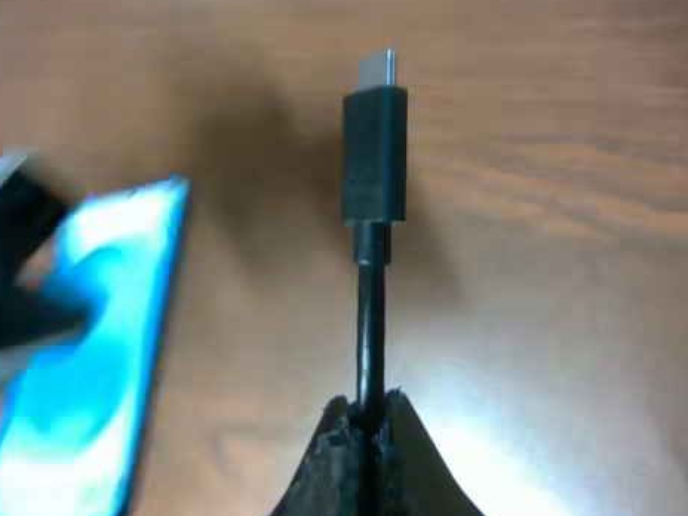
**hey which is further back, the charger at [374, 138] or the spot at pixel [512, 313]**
The spot at pixel [512, 313]

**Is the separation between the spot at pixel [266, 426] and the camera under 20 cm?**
No

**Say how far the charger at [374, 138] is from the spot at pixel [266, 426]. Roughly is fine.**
33 cm

